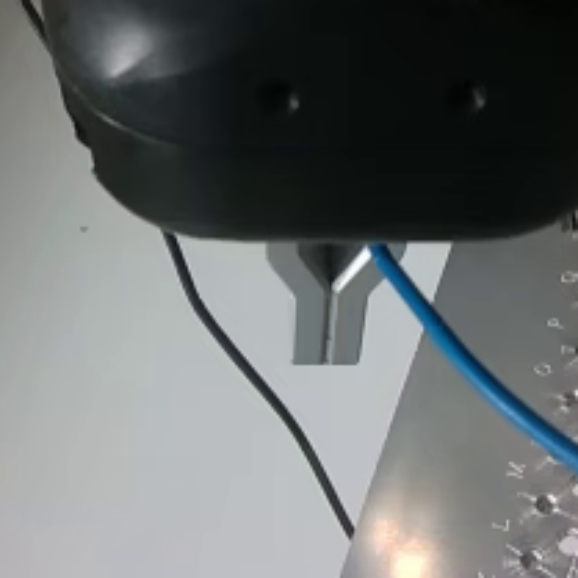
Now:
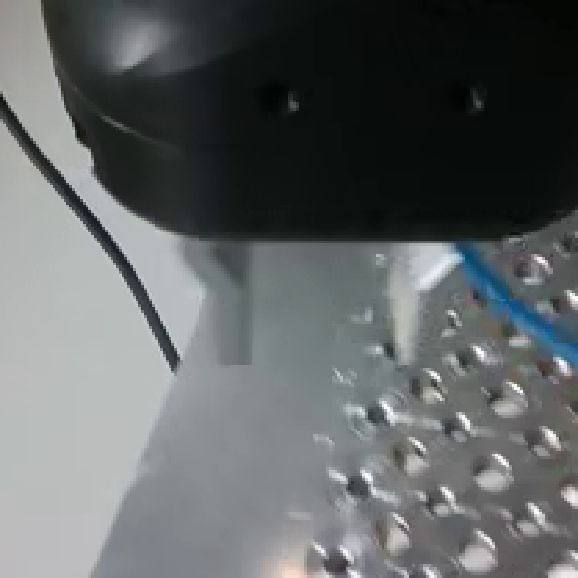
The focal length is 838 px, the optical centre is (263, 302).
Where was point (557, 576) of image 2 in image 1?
out of view
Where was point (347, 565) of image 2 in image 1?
out of view
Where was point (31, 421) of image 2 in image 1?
[169, 409]
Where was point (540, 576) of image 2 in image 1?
out of view
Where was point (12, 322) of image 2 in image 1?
[149, 312]
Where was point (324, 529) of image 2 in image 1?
out of view
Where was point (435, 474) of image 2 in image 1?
out of view
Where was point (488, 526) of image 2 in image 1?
out of view
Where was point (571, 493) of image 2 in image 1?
out of view
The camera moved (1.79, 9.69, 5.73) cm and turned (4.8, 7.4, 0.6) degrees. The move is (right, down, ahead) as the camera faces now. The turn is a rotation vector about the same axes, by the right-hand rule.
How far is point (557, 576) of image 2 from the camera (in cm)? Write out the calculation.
Match in image 1: out of view, so can't triangulate
Estimated depth ≈ 18.6 cm
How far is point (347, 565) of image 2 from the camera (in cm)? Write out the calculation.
Match in image 1: out of view, so can't triangulate
Estimated depth ≈ 20.0 cm
